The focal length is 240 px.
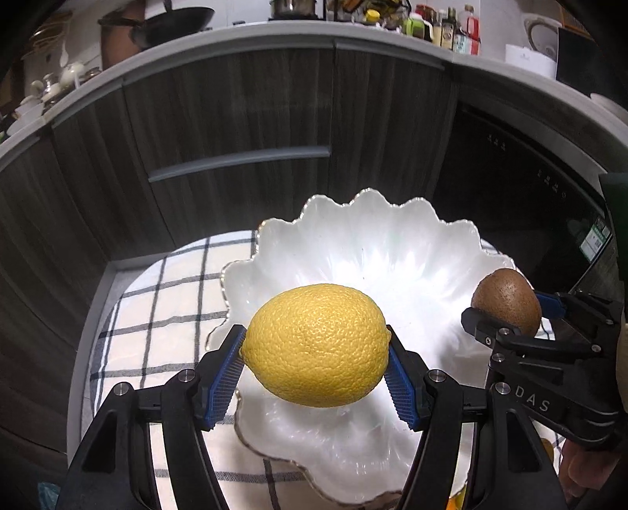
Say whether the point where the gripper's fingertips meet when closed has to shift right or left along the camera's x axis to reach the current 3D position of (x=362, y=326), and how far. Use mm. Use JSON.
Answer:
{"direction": "right", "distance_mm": 18}

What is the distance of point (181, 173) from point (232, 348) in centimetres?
73.3

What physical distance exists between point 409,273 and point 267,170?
0.576m

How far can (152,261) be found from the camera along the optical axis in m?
0.870

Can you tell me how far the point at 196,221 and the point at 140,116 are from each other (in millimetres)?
423

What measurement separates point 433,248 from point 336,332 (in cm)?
22.3

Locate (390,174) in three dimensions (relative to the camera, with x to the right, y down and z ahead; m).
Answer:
(0.274, -0.319, 0.762)

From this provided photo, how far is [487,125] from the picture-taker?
44.5 cm

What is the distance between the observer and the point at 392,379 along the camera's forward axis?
8.3 centimetres

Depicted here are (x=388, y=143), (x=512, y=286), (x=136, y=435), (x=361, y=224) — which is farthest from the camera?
(x=388, y=143)

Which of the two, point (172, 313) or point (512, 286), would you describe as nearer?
point (512, 286)

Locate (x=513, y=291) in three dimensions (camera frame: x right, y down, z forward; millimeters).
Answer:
(134, 16, 118)

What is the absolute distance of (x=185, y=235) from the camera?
80.7 centimetres

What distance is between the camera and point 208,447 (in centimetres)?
14.5

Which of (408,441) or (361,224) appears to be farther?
(361,224)

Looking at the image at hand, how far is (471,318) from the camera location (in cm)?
13.6

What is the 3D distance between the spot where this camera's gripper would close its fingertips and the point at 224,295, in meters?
0.080

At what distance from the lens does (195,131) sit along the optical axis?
0.550 meters

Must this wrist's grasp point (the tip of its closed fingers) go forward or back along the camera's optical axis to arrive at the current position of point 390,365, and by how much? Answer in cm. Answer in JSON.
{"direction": "back", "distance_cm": 4.5}

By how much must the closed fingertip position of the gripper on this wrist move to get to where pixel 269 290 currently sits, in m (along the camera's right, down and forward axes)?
(-0.037, -0.014, 0.083)

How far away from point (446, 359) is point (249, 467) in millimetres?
202

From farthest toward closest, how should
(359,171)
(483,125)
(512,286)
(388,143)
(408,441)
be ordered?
1. (359,171)
2. (388,143)
3. (483,125)
4. (408,441)
5. (512,286)

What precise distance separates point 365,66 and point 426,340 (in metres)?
0.675

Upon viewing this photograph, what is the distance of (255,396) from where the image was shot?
0.468ft

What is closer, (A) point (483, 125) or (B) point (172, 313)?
(B) point (172, 313)

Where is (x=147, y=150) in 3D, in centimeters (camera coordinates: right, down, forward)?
(-49.6, -35.2, 54.5)

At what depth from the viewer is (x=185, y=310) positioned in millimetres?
236
